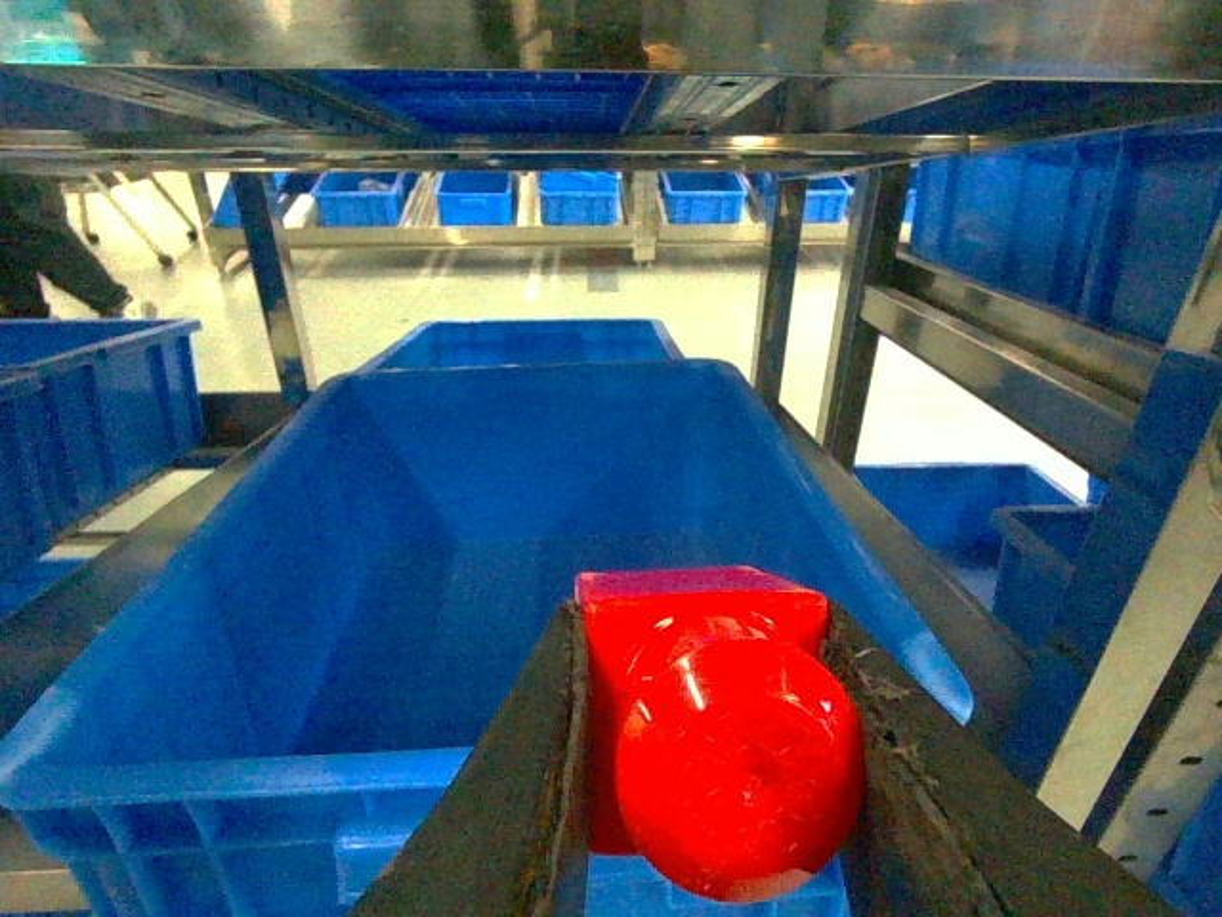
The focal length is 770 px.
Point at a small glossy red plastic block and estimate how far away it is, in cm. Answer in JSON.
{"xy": [728, 763], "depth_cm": 7.2}
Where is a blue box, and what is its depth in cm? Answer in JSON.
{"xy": [243, 658], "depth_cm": 39.5}
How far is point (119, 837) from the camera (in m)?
0.238
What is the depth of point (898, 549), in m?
0.619
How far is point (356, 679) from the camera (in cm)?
52.4
